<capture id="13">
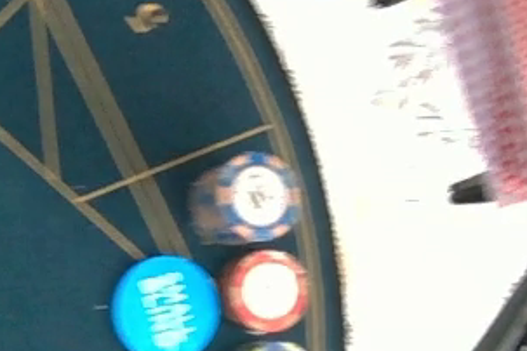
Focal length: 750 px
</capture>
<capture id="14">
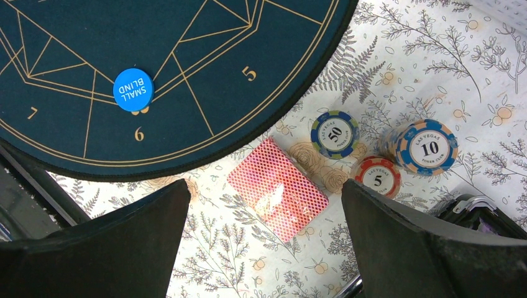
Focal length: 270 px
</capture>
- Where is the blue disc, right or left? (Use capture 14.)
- left
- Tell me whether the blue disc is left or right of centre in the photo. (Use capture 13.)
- left
